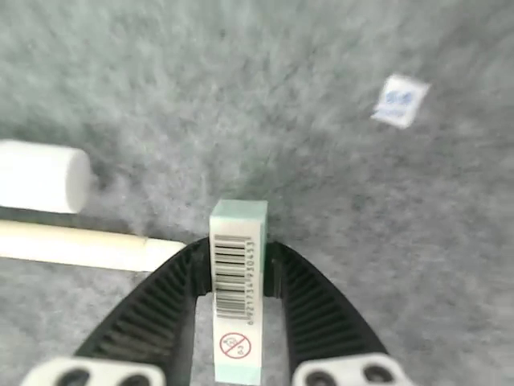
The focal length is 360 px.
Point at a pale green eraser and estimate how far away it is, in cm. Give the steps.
Pixel: (238, 233)
Endpoints: (212, 291), (263, 293)
Span in pixels = sqrt((263 - 212)^2 + (293 - 291)^2) = 51 px
Physical span: about 1.7 cm
Distance = focal length * physical span / span in pixels = 360 * 1.7 / 51 = 12.0 cm
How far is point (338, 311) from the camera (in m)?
0.095
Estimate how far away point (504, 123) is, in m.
0.128
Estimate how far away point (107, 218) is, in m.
0.141
